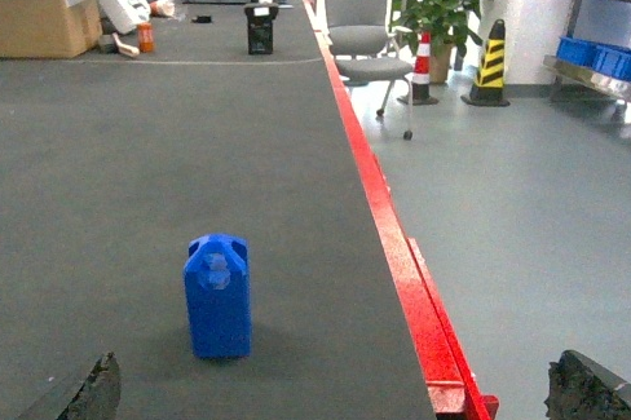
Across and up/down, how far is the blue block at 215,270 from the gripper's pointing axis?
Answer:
6 cm to the left; 14 cm down
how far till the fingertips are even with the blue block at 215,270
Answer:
about 24 cm
